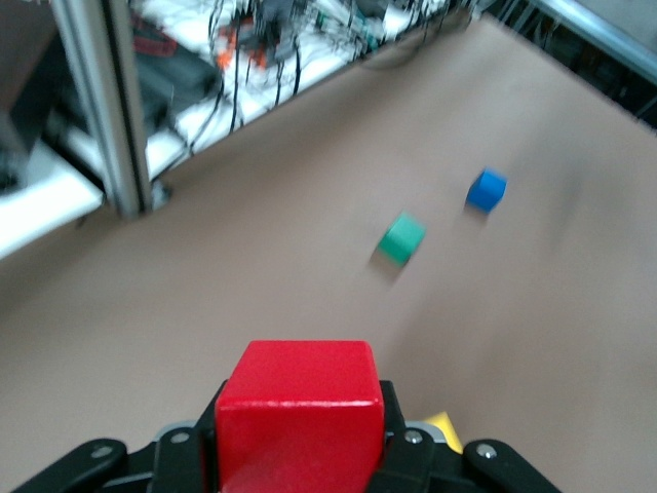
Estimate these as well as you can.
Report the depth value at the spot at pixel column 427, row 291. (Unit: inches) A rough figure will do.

24 inches.

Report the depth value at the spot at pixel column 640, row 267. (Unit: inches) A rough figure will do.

32 inches.

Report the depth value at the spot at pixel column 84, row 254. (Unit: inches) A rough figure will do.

20 inches.

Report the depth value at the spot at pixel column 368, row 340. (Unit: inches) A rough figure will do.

21 inches.

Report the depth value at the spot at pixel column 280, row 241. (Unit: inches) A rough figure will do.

23 inches.

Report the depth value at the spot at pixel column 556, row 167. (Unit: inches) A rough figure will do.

36 inches.

